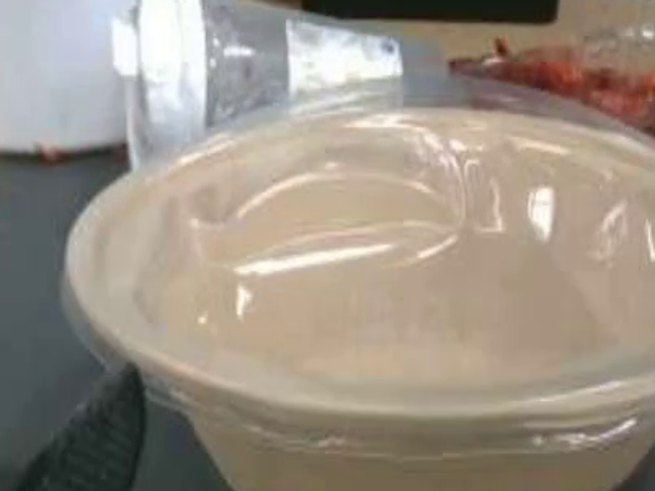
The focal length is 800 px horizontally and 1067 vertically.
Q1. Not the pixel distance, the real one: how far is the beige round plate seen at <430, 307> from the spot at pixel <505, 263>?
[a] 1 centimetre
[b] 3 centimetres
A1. [b]

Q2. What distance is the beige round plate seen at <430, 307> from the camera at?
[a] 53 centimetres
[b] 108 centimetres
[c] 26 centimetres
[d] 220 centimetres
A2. [c]

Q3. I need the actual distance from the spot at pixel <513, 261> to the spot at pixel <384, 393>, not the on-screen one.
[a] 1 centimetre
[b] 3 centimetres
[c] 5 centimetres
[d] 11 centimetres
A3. [d]

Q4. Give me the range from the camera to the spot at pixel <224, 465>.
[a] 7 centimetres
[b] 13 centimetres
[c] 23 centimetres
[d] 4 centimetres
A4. [c]

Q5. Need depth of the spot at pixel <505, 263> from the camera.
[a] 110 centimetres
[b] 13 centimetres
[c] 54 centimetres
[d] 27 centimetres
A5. [d]

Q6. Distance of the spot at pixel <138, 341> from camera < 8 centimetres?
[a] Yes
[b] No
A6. [b]

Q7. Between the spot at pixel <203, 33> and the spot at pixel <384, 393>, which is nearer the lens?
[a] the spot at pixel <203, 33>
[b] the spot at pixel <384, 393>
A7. [b]

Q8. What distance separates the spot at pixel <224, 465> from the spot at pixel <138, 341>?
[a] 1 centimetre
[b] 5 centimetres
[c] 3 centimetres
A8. [b]

